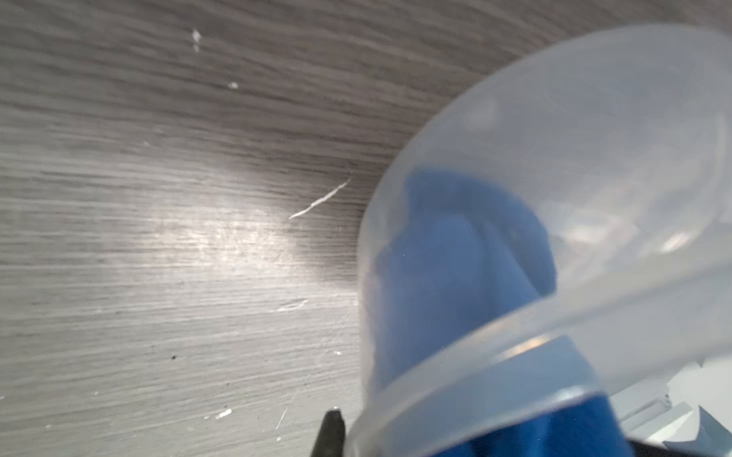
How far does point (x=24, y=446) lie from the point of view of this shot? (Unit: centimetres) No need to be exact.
About 12 cm.
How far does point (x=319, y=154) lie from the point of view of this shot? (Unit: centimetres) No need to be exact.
About 11 cm.
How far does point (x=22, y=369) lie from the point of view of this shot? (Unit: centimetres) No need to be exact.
About 10 cm.
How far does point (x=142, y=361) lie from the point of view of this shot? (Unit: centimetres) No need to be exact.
About 12 cm.
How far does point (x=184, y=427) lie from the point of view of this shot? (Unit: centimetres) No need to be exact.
About 15 cm.
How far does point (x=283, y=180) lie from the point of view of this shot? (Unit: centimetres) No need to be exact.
About 11 cm.
